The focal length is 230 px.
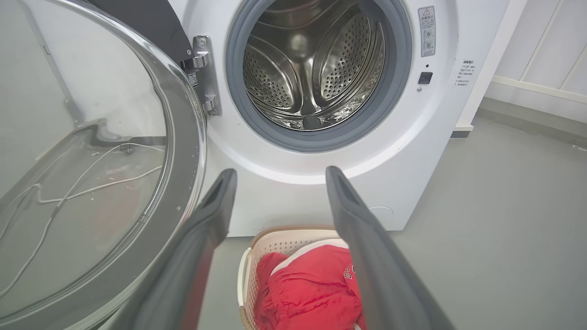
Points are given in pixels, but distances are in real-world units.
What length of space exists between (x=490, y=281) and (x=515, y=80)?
160.2 centimetres

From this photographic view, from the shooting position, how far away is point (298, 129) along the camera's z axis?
1.712ft

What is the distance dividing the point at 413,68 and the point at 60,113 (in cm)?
51.2

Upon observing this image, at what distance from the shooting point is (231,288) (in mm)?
563

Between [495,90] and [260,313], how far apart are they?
2045 mm

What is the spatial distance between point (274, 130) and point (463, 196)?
0.82 meters

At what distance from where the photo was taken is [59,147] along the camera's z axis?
0.20 metres

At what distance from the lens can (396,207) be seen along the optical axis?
0.62 metres

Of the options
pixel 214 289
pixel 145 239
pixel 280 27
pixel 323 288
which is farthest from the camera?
pixel 280 27

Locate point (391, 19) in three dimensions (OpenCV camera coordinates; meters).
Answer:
(0.169, -0.233, 0.368)

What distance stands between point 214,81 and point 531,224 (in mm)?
1098

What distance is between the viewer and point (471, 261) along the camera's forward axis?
636 mm

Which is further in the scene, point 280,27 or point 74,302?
point 280,27

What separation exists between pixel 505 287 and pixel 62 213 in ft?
3.06

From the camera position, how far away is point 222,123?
18.28 inches

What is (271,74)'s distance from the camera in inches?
30.67

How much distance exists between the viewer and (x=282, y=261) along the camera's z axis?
53.4 cm

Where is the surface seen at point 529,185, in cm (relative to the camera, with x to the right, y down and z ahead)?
(100.7, 11.5, 89.5)

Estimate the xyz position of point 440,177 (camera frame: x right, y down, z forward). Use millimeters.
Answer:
(638, 81, 943)

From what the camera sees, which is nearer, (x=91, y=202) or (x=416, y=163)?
(x=91, y=202)

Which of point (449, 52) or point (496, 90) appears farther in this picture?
point (496, 90)

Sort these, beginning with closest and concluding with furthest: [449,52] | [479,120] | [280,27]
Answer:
[449,52]
[280,27]
[479,120]

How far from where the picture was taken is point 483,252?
65.8 cm
